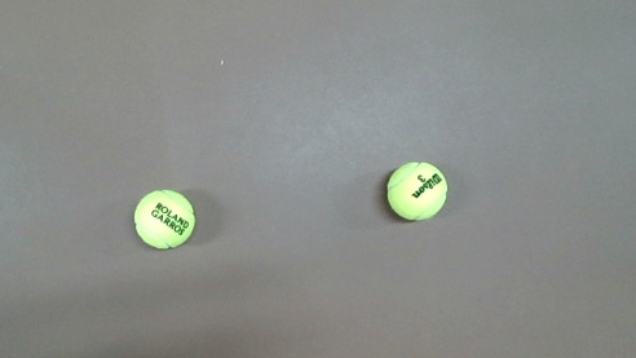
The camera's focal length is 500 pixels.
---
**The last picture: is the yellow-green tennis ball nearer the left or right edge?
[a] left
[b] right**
a

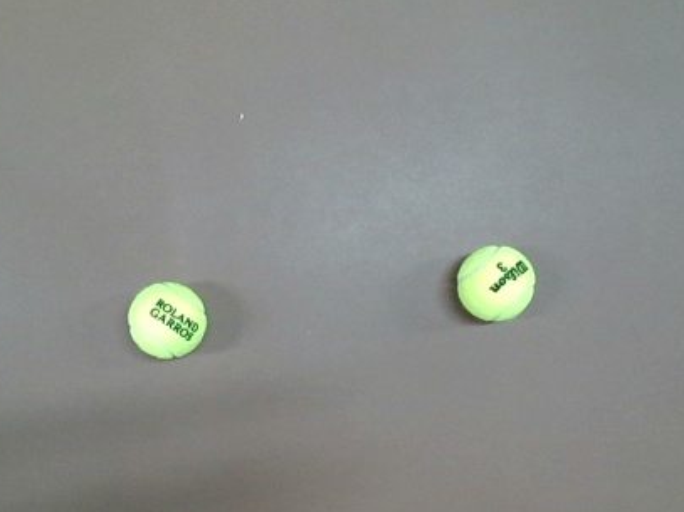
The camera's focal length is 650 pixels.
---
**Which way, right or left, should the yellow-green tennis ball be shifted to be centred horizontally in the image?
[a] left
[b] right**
b

